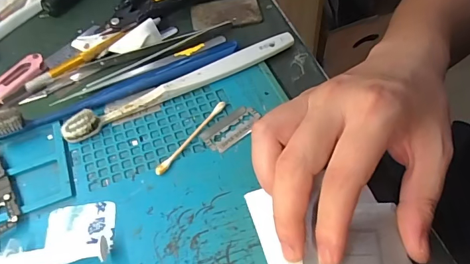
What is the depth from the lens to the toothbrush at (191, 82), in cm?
29.2
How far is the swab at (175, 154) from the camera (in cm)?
27.0
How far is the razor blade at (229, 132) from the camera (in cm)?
27.3
